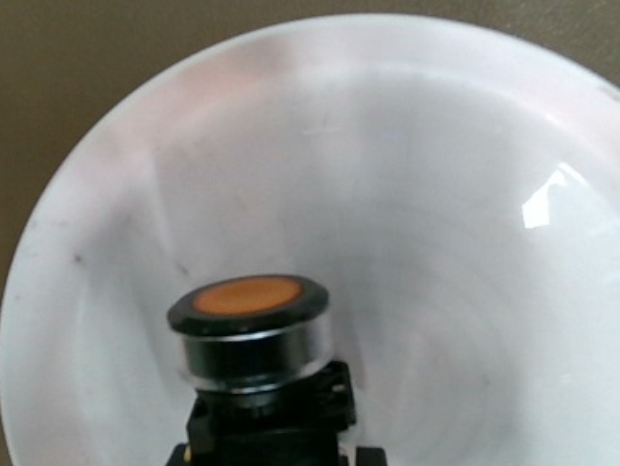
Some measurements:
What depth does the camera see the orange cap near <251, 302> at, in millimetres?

It's about 133 millimetres away.

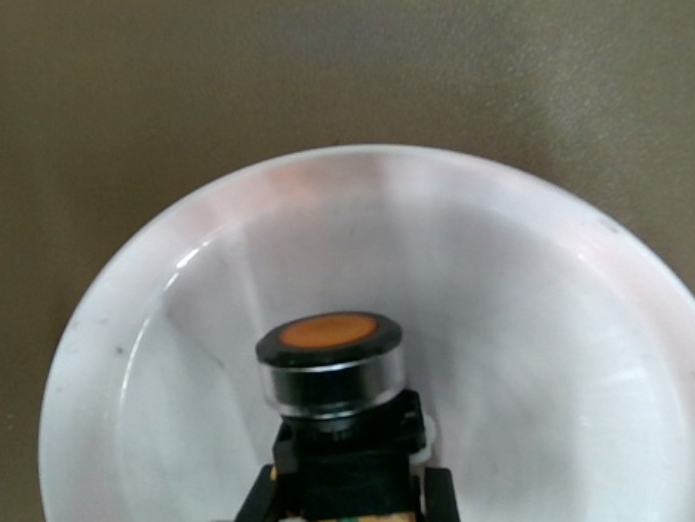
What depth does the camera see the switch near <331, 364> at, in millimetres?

It's about 122 millimetres away.

